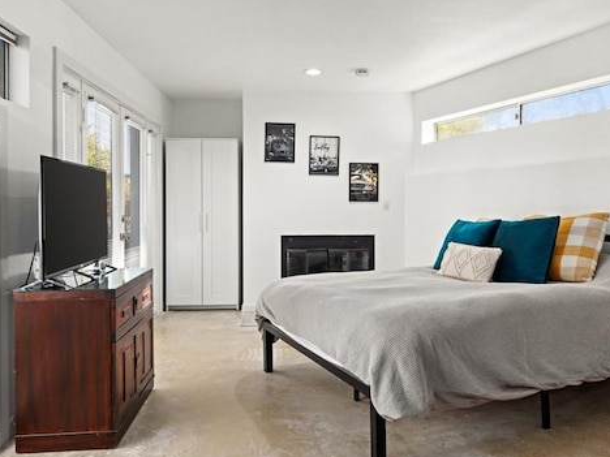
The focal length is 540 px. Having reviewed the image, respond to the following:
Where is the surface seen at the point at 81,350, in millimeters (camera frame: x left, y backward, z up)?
(1090, -2695, -597)

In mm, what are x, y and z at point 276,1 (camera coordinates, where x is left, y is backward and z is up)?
(176, -3366, 1435)

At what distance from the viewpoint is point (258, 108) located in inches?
239

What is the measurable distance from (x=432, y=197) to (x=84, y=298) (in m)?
3.84

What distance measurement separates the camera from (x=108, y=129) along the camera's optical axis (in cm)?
452

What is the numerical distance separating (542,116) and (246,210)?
3.22m

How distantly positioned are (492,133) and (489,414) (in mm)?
2736

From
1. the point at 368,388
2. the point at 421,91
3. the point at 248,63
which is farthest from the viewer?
the point at 421,91

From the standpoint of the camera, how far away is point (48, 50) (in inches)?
126

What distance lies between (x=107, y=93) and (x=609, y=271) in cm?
386

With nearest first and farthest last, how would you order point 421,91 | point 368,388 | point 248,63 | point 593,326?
point 368,388
point 593,326
point 248,63
point 421,91

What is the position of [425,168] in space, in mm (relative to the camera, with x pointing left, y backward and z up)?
(-1342, -5910, 667)

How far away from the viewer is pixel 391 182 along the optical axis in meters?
6.19

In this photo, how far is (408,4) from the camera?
3384mm

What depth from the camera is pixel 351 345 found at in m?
2.61

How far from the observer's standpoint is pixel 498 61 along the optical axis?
4.70 metres

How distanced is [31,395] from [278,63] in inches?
132

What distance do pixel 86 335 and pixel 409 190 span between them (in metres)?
4.10

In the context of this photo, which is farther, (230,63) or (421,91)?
(421,91)

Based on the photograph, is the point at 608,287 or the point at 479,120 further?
the point at 479,120

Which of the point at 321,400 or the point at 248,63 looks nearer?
the point at 321,400

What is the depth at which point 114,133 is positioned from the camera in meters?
4.61

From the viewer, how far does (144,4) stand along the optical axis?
3.42 m
